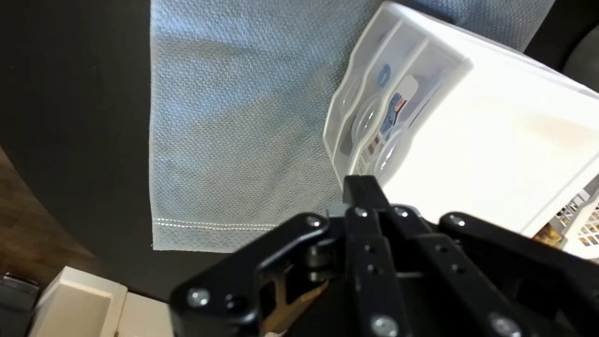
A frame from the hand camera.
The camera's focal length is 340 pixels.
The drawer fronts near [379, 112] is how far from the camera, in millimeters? Approx. 294 mm
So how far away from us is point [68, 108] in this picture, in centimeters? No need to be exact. Approx. 37 cm
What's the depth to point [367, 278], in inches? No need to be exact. Approx. 3 in
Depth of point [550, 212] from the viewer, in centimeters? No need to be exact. Approx. 33 cm
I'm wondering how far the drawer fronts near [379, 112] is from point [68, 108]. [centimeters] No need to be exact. Approx. 33 cm
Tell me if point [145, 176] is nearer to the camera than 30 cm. No
